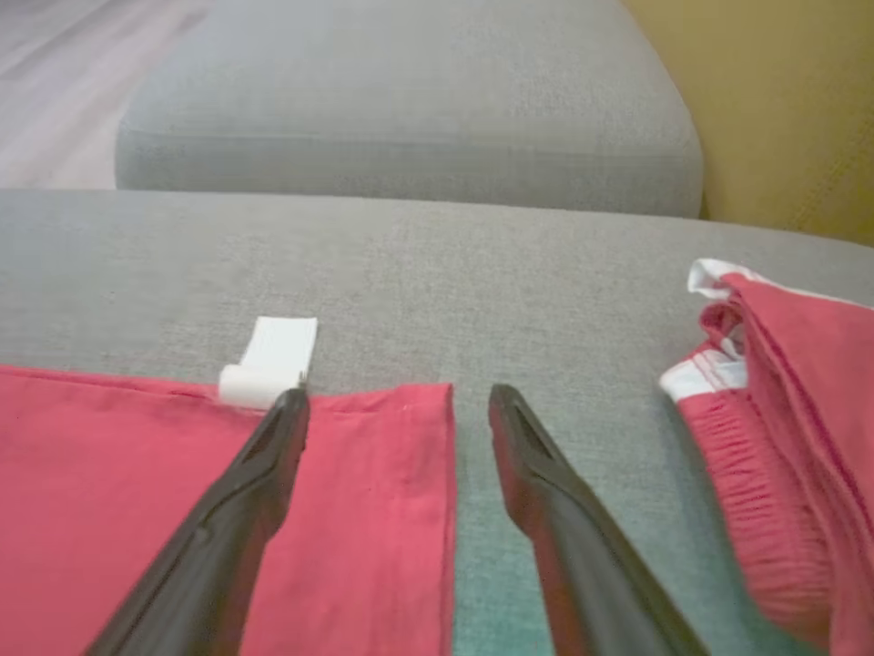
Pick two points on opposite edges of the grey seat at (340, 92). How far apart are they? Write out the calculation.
Real span ~ 50.3 cm
Edge pixels: (143, 83), (686, 110)
Apparent span = sqrt((686 - 143)**2 + (110 - 83)**2) = 544 px
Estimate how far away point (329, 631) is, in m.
0.117
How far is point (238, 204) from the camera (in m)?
0.260
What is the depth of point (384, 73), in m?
0.388
